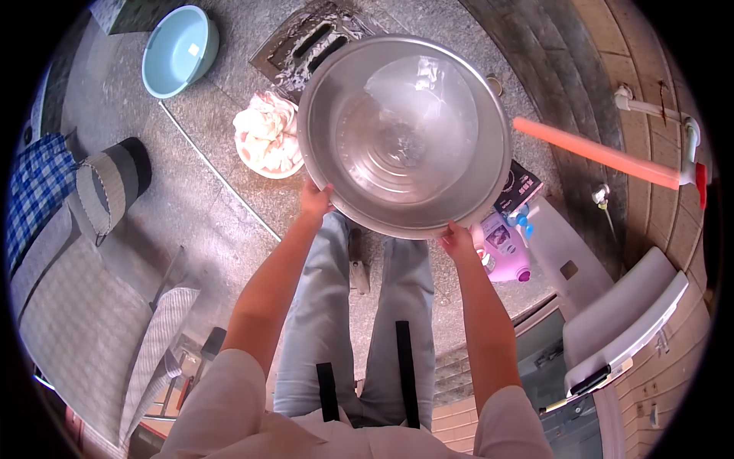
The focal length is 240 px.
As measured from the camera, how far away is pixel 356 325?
133.6cm

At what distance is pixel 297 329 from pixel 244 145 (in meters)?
0.56

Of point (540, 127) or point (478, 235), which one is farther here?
point (478, 235)

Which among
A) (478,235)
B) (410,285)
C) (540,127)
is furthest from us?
(478,235)

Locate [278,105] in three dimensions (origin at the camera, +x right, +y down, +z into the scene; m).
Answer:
(-0.248, -0.386, 0.577)

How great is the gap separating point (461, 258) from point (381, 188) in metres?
0.34

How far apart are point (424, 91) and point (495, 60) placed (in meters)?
0.32

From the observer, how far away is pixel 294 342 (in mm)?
462

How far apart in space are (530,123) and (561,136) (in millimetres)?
134

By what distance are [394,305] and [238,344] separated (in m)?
0.39

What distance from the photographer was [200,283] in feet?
4.06

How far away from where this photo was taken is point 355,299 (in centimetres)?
121.7

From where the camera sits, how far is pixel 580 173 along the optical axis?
1.803 feet

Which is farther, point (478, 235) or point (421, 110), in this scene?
point (478, 235)

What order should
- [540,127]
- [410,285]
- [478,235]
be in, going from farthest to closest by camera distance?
[478,235] → [410,285] → [540,127]

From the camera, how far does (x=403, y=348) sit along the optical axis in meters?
0.48

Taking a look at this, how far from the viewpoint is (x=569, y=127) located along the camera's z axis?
18.13 inches

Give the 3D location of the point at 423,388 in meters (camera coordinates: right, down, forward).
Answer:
(0.129, 0.322, 0.413)

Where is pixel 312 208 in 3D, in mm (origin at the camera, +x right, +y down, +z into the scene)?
(-95, -53, 434)

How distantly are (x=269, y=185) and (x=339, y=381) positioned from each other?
2.466ft

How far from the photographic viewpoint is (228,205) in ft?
3.01

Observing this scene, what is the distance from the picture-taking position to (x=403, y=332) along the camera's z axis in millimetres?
507
